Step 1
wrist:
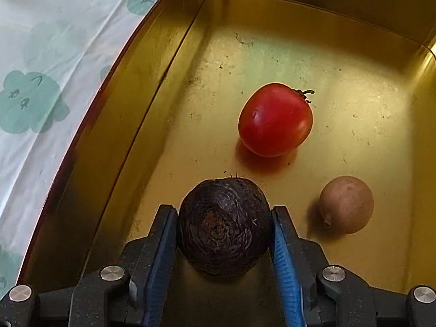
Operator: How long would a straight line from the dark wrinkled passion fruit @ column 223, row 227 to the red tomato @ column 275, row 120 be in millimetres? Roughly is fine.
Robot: 51
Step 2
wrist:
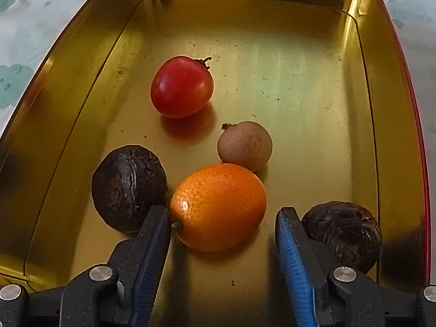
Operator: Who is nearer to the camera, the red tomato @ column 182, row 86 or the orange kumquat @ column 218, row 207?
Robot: orange kumquat
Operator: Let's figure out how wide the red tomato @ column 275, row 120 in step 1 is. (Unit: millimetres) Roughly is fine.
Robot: 33
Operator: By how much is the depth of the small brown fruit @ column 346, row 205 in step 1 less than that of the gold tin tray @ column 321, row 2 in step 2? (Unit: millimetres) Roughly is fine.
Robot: 102
